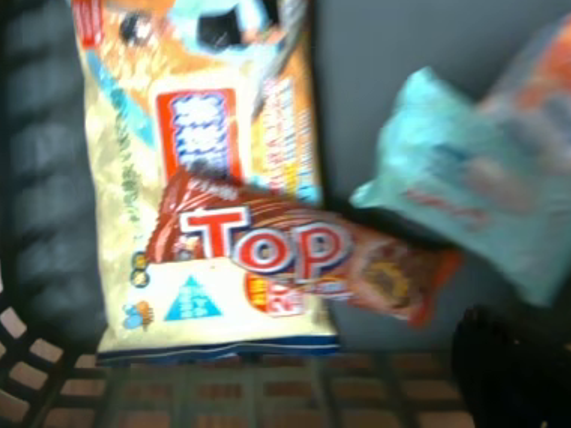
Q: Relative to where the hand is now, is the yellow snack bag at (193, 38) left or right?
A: Left.
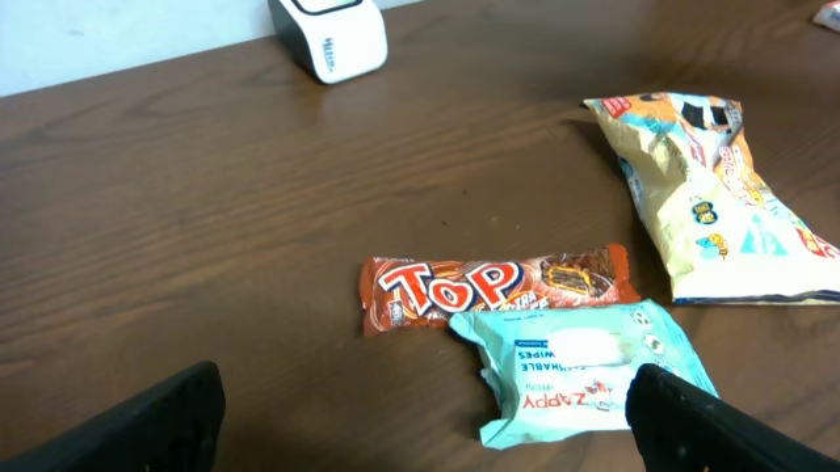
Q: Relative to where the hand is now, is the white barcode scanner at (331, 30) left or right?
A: Left.
